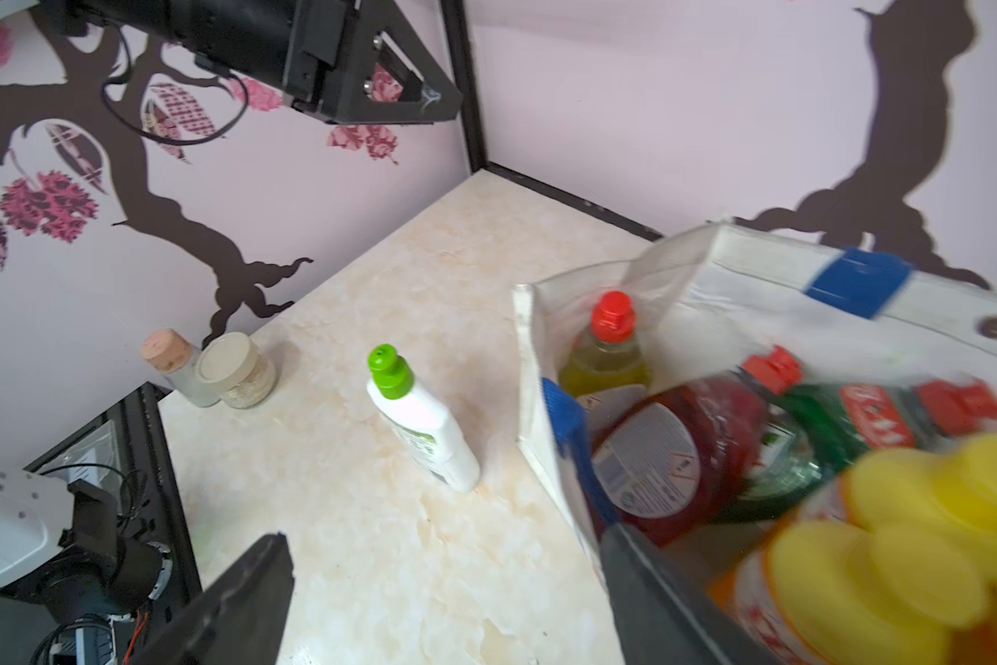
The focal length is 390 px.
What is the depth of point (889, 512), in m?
0.172
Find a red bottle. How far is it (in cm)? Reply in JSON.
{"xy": [675, 456], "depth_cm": 30.1}
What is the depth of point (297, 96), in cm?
21.2
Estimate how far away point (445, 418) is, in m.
0.321
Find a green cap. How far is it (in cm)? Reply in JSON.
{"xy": [394, 379], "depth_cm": 30.1}
